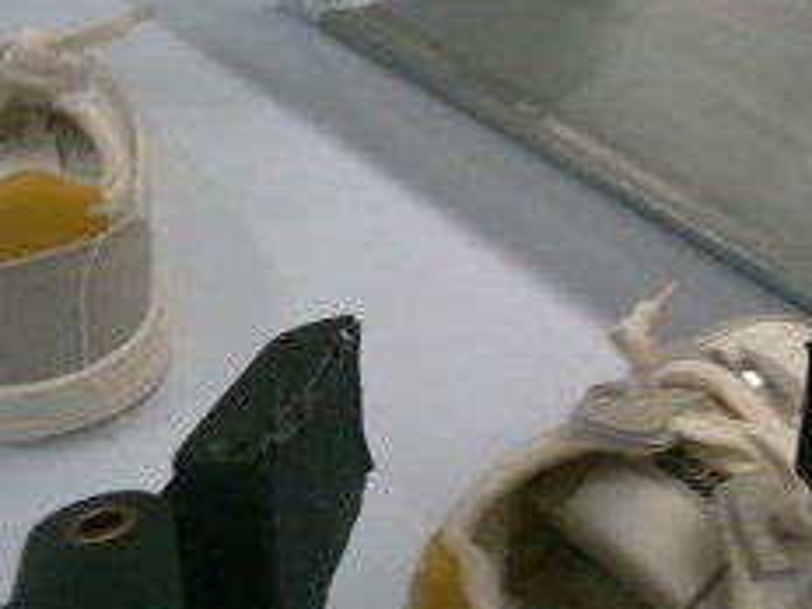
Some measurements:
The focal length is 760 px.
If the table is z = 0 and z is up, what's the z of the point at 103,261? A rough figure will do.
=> 5 cm
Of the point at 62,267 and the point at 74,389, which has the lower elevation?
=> the point at 74,389
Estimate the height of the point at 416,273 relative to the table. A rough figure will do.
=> 0 cm
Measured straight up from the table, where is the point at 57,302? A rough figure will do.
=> 4 cm
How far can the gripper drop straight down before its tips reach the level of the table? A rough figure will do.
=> 10 cm
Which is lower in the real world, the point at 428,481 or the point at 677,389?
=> the point at 428,481
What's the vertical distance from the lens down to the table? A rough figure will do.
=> 18 cm
